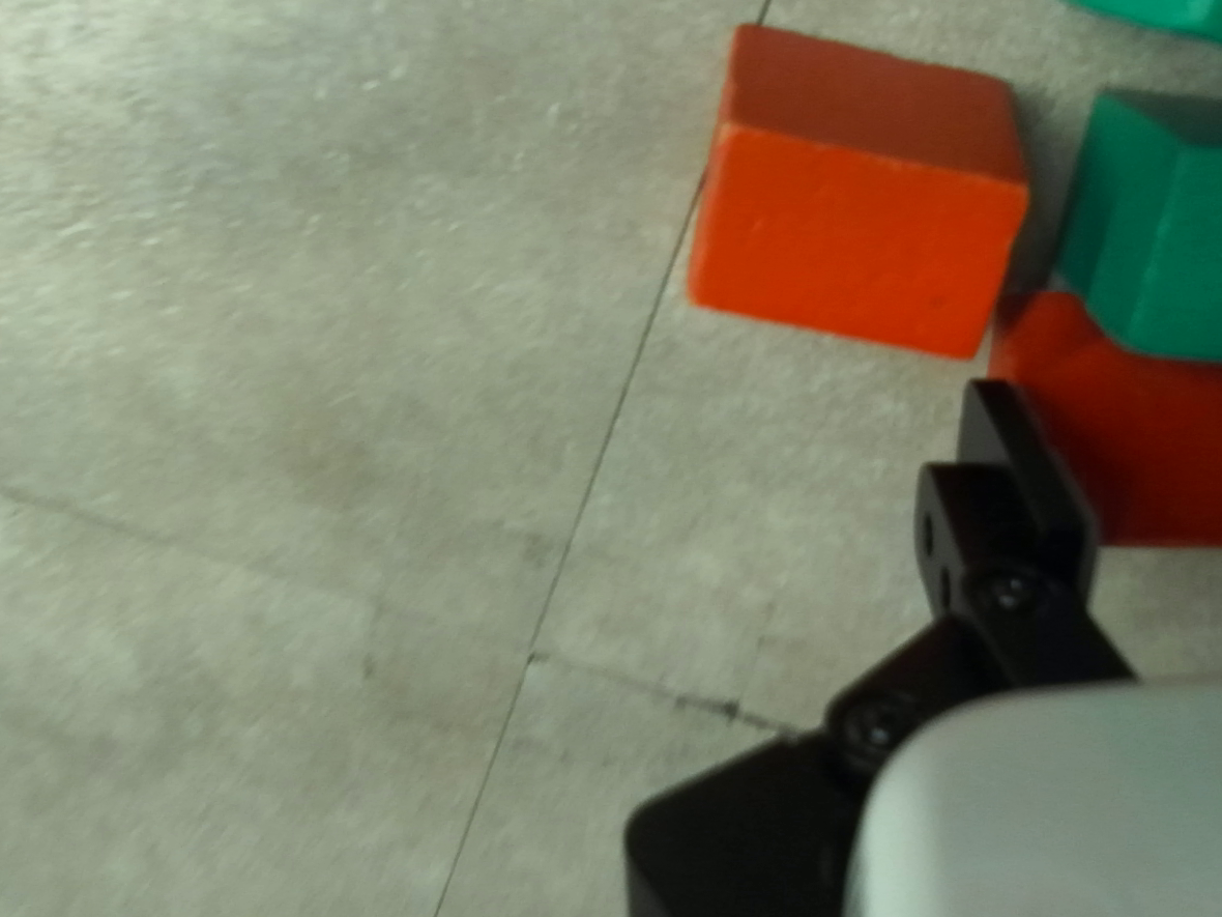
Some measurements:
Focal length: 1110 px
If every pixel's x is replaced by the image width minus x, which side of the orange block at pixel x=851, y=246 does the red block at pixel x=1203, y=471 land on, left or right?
Left

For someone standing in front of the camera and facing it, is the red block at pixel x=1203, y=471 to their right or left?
Left

